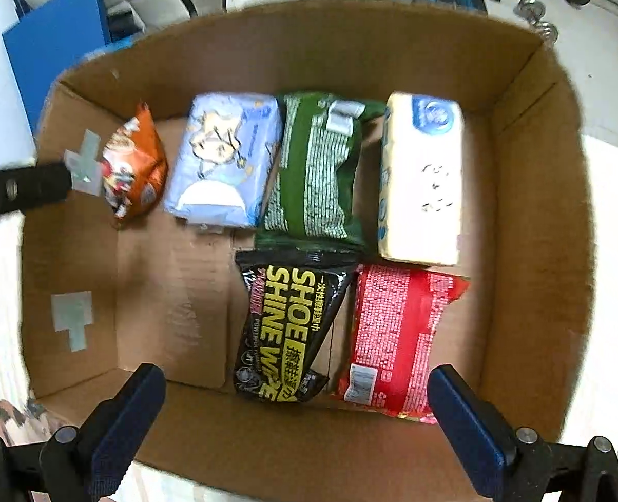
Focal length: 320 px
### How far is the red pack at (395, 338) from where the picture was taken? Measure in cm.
around 18.6 cm

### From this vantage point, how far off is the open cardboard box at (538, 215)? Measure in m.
around 0.156 m

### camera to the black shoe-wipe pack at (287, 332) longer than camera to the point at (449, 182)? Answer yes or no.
yes

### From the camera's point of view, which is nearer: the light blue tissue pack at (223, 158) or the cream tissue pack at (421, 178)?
the cream tissue pack

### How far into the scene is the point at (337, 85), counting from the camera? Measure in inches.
around 8.1 in

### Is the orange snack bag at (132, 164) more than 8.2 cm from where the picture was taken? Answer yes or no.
yes

